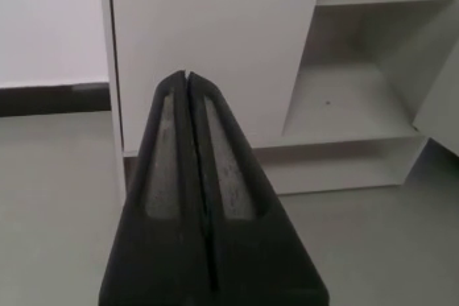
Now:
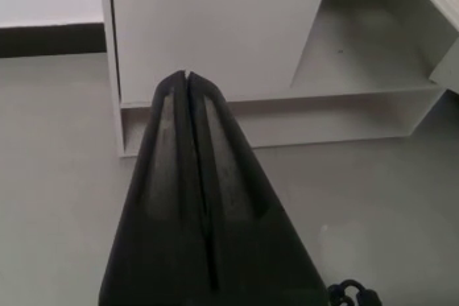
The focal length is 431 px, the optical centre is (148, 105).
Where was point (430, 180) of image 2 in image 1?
[425, 226]
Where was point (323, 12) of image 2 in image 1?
[308, 66]
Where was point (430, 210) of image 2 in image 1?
[428, 255]
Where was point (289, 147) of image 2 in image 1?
[286, 196]
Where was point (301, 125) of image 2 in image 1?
[296, 175]
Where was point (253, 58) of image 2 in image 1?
[246, 108]
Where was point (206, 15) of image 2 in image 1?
[201, 68]
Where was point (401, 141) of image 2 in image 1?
[394, 189]
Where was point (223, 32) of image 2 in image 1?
[217, 83]
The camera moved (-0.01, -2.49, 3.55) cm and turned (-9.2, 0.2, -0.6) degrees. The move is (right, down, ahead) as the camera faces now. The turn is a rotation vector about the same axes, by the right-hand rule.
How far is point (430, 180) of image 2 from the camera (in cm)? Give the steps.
Same point in image 1: (425, 226)
Lens distortion: too large to triangulate
Depth ≈ 56.5 cm
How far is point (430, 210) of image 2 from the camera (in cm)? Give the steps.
Same point in image 1: (428, 255)
Lens distortion: too large to triangulate
Depth ≈ 54.0 cm
